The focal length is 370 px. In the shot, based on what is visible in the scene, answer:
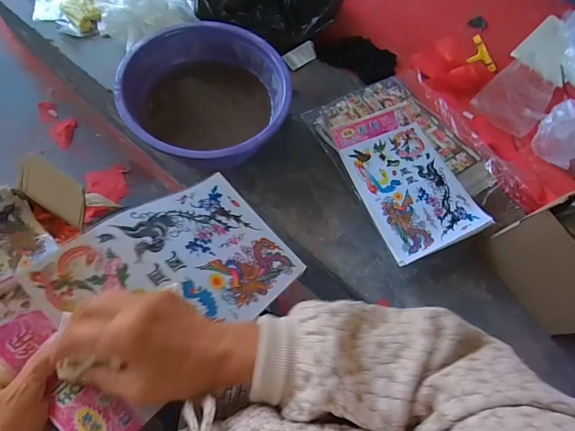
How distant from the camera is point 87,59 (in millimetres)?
769

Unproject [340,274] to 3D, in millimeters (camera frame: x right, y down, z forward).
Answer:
(91, 101, 623)

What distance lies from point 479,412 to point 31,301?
0.336 m

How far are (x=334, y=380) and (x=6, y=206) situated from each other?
0.642 m

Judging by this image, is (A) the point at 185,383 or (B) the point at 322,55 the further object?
(B) the point at 322,55

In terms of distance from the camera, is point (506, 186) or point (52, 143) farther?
point (52, 143)

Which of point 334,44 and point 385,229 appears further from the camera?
point 334,44

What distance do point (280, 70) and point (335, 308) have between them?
0.505 meters

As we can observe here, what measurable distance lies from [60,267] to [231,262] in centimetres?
15.5

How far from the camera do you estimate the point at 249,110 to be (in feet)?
2.344

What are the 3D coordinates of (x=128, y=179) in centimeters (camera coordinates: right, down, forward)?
(-36.5, -8.2, 84.1)

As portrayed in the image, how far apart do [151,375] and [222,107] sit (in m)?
0.577

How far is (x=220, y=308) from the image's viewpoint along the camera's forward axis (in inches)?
13.73

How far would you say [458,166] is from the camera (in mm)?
680

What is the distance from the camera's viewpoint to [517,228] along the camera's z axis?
55.7 centimetres

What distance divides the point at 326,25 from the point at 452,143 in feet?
1.271

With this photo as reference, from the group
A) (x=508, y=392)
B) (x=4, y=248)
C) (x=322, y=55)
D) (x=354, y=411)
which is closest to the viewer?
(x=508, y=392)

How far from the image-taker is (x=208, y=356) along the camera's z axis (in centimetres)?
25.7

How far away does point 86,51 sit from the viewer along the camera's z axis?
77.6 cm

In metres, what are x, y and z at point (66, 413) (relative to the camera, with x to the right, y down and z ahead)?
(-0.161, 0.144, 0.266)

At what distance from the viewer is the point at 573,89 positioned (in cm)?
82.3

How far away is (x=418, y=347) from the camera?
0.276 m

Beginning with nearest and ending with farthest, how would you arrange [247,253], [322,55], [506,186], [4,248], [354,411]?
[354,411] → [247,253] → [4,248] → [506,186] → [322,55]
